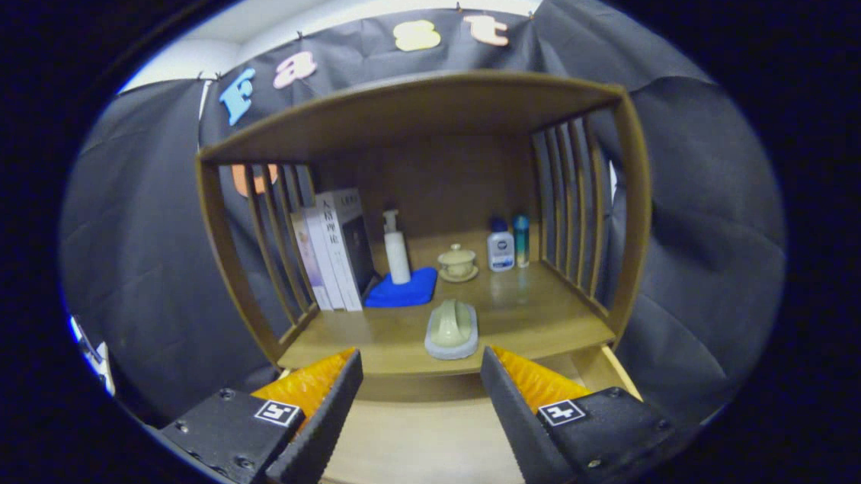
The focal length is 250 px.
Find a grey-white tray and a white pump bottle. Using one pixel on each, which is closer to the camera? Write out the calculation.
Grey-white tray: pixel (451, 329), depth ≈ 31.4 cm
White pump bottle: pixel (396, 250), depth ≈ 54.7 cm
Compare the depths: 31.4 < 54.7
Answer: grey-white tray
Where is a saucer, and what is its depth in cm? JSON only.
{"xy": [449, 278], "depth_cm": 54.8}
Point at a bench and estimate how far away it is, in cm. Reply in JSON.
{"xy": [541, 320], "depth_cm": 35.4}
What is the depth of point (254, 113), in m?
0.68
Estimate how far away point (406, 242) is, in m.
0.59
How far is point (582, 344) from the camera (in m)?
0.27
